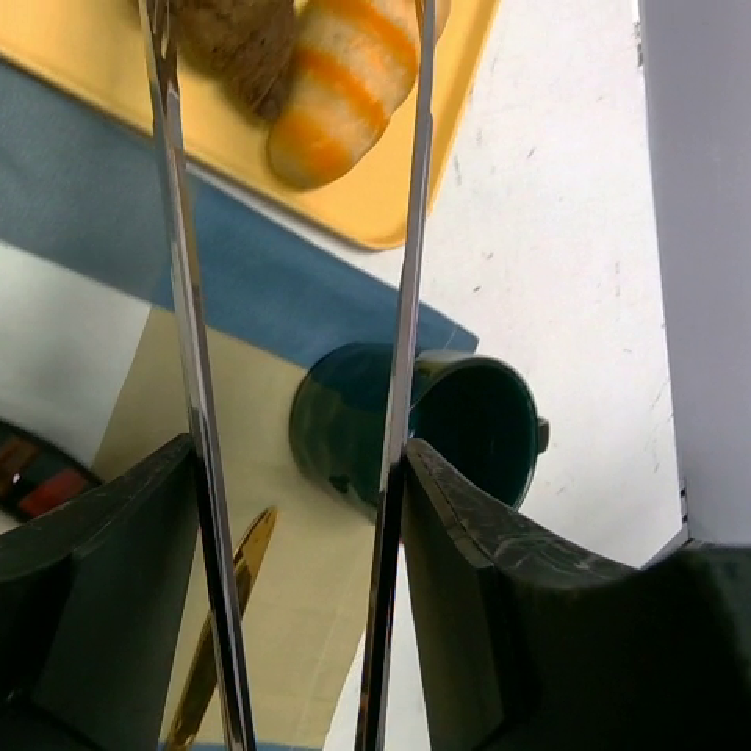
- How far apart sideways are the gripper tips and the striped golden bread roll at (355, 58), and in what direction (mm)?
- 18 millimetres right
- How far past the fingertips, in the pointing direction, is the striped golden bread roll at (355, 58)?
[a] 92 millimetres
[b] 183 millimetres
- b
